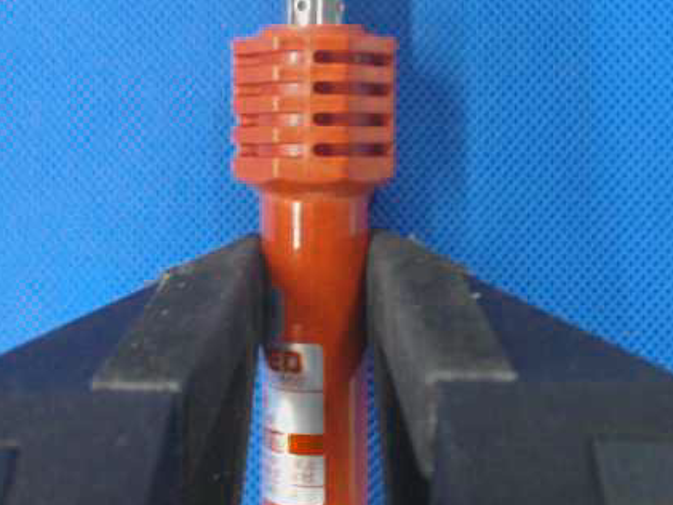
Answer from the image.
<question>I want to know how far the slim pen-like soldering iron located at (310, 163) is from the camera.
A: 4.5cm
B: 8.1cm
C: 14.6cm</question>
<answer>C</answer>
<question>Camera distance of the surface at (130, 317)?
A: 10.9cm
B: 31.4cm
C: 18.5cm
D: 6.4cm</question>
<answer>A</answer>
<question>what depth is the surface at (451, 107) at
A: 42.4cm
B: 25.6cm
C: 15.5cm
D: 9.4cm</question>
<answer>C</answer>
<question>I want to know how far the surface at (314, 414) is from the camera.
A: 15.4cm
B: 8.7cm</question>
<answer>A</answer>
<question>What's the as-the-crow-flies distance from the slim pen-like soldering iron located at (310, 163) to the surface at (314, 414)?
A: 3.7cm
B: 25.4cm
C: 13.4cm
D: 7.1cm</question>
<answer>A</answer>
